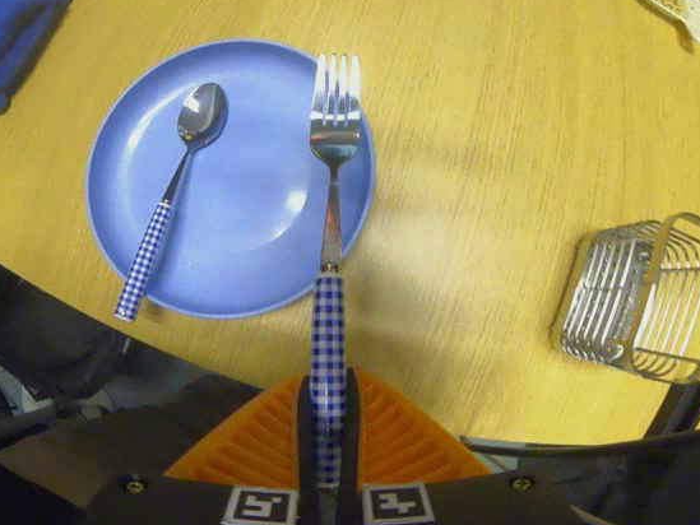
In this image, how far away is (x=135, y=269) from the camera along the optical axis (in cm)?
23.8

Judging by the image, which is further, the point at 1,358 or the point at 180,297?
the point at 1,358

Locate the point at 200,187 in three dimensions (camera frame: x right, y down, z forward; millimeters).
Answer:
(-104, -58, 275)

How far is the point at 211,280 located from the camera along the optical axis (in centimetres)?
26.8

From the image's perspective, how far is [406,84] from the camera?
277 millimetres

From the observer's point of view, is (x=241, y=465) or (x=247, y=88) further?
(x=247, y=88)

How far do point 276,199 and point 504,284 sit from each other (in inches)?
6.63

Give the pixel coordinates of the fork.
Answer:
(332,161)

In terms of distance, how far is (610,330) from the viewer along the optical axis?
7.78 inches

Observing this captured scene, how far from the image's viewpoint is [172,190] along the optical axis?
0.258 m

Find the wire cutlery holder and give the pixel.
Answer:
(649,297)

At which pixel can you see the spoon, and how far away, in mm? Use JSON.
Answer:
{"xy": [175, 180], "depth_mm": 260}

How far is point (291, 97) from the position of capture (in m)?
0.271

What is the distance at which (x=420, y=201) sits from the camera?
0.905 feet

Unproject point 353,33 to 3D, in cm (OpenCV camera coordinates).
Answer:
(0.5, -20.3, 28.0)

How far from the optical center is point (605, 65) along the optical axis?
27.1 cm

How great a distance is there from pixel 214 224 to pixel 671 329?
1.203 feet

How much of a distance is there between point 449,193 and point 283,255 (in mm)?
121

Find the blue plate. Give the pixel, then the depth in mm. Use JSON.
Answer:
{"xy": [258, 237], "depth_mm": 272}

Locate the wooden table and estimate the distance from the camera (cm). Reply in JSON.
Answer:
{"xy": [525, 122], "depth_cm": 27.3}

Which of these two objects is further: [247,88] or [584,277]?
[247,88]

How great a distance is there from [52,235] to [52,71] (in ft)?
0.631
